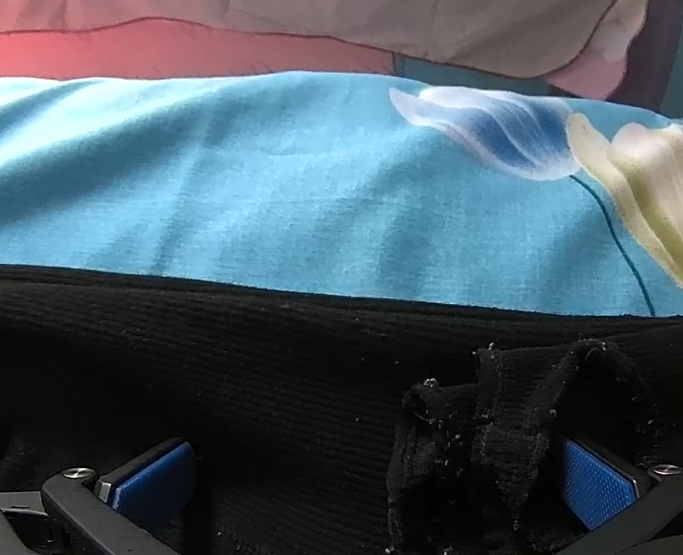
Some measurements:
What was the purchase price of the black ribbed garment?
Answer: The photo cannot show that.
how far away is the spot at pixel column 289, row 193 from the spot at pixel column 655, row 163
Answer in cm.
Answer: 15.4
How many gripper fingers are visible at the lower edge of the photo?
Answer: Two fingers.
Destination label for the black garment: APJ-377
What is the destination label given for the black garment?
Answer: The destination label for the black garment is APJ-377.
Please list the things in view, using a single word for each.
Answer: Fabric, garment, gripper
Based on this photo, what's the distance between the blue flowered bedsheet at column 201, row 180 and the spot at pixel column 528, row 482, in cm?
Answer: 15.5
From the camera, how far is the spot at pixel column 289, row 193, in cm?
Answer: 19.2
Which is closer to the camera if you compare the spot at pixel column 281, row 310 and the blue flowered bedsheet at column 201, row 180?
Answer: spot at pixel column 281, row 310
